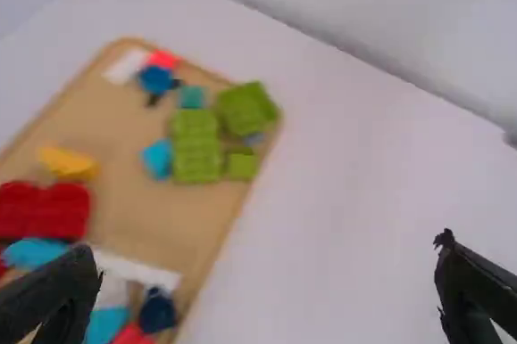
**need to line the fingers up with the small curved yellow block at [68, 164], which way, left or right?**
left

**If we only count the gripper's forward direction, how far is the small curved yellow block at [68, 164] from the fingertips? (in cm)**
approx. 24.3 centimetres

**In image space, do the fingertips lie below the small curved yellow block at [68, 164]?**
yes

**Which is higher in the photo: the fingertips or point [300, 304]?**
the fingertips

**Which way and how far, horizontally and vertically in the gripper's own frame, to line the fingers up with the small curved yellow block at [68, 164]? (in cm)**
left 20.8 centimetres and down 11.4 centimetres

